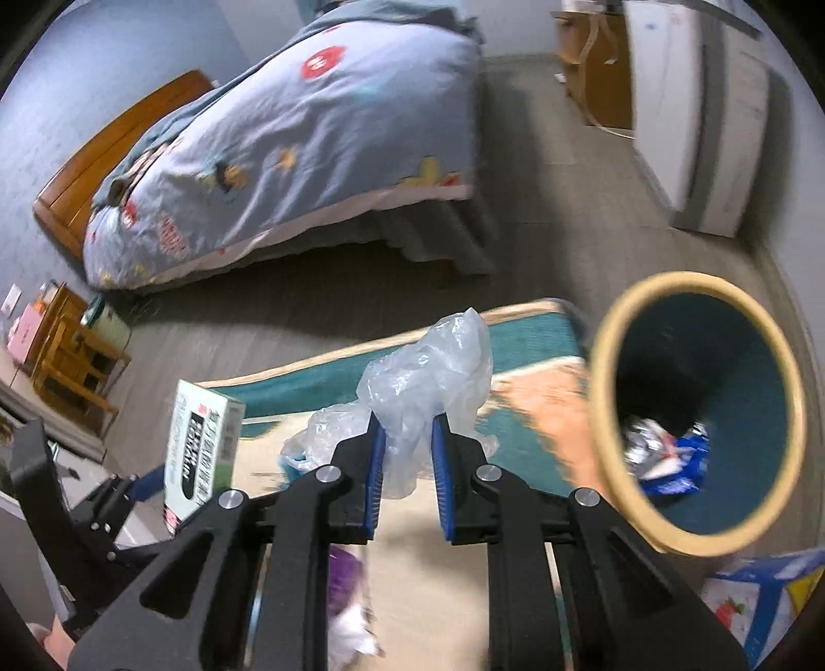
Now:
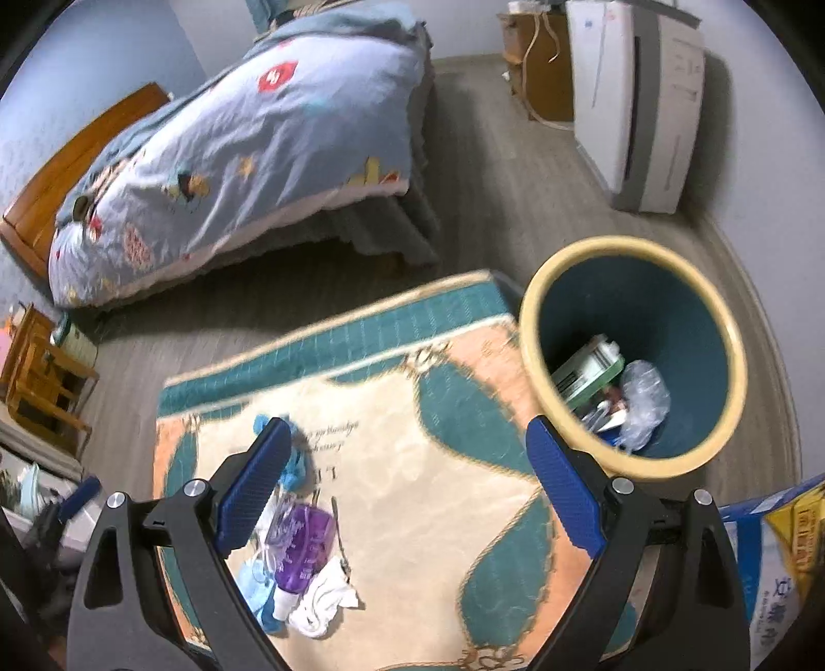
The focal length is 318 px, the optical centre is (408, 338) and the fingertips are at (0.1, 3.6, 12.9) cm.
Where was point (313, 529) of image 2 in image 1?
[335, 575]
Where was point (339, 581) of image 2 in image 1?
[358, 628]
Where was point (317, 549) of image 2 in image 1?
[339, 596]
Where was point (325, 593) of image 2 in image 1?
[342, 638]
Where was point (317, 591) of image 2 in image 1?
[335, 635]
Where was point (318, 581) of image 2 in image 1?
[337, 625]
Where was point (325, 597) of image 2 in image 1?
[341, 642]
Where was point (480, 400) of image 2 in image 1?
[539, 456]
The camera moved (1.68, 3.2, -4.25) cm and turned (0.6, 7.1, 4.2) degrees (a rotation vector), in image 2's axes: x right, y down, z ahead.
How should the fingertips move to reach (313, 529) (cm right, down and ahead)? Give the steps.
Match in image 1: (335, 575)
Lens distortion: too large to triangulate
Estimated depth ≈ 24.3 cm
Right of the camera ≈ -8.7 cm
Down from the camera ≈ 17.4 cm
Offset = (right, down, depth) - fingertips = (-8.7, 17.4, 24.3) - (0.1, 3.6, 12.9) = (-8.8, 13.8, 11.4) cm
Between the fingers? no
